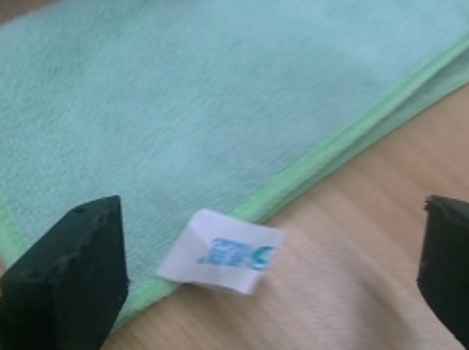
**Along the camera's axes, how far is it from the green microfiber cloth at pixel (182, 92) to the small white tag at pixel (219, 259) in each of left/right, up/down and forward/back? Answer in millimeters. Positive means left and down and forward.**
[-15, 56, -43]

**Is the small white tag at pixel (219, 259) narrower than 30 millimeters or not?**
Yes.

